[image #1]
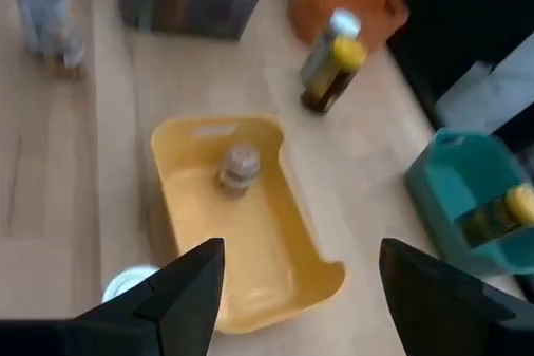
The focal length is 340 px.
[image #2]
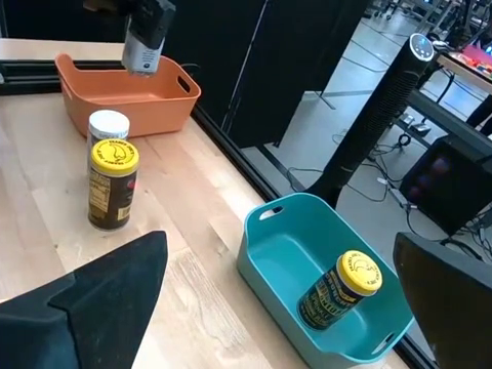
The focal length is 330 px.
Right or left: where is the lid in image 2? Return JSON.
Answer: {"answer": "left"}
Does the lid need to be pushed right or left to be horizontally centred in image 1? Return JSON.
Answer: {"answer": "left"}
